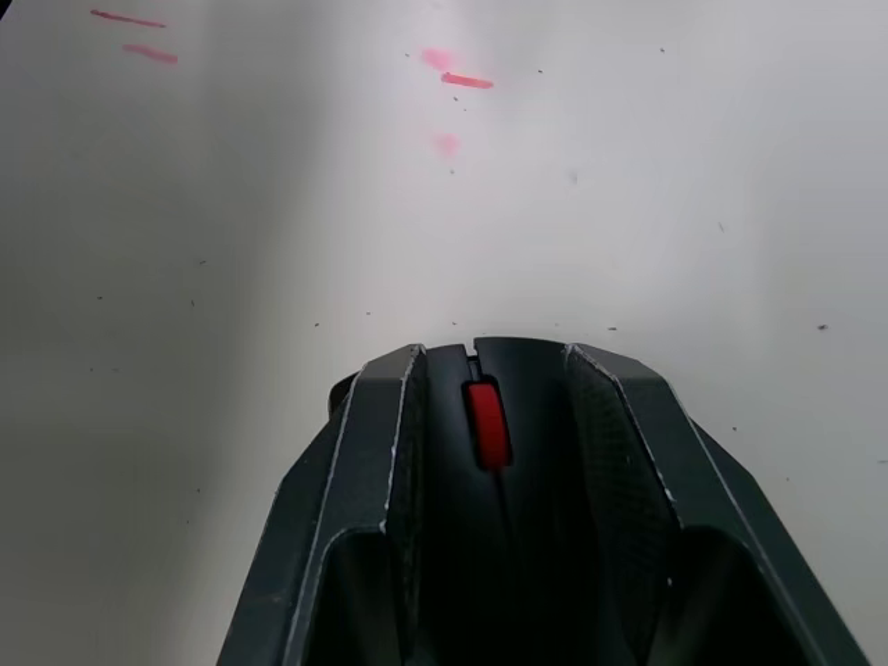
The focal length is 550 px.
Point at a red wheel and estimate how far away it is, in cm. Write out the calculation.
Pixel: (483, 421)
Endpoints: (481, 384), (497, 470)
Size in the image = √((497 - 481)² + (470 - 384)²) = 87 px
True size ≈ 1.5 cm
Distance from the camera = focal length · true size / size in the image = 550 · 1.5 / 87 = 9.5 cm
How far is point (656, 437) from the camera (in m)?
0.066
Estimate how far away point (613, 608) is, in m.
0.079
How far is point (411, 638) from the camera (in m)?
0.066
